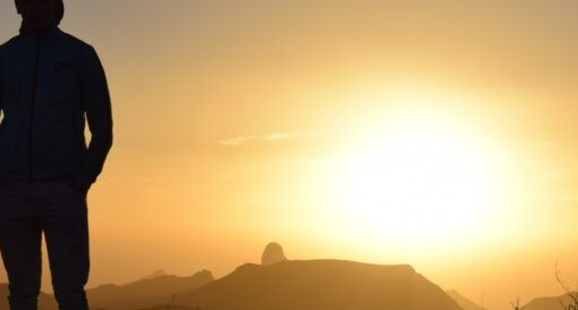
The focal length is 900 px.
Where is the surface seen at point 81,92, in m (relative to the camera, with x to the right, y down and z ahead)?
(-1.35, -0.41, 5.86)

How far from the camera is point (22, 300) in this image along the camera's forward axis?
583 centimetres

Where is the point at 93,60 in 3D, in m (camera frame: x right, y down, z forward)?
(-1.27, -0.61, 5.87)

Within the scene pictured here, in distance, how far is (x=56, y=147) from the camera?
223 inches

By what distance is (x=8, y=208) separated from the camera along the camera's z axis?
5.71 meters

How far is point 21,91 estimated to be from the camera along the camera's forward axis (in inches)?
228

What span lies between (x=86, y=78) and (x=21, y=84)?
0.42 metres

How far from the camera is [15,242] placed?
581 centimetres

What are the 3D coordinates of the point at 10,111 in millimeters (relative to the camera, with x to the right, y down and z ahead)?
(-1797, -279, 5825)

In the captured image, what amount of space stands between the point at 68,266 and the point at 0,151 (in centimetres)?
85

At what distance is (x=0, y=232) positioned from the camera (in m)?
5.82

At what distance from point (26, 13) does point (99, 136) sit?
97 cm

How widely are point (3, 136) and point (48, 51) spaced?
2.02 ft

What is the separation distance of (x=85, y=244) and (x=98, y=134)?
2.34ft

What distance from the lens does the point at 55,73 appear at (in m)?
5.76

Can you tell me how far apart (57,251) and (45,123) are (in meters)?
0.82

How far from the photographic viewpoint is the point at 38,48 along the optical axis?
5876mm

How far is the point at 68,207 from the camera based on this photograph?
18.6 feet
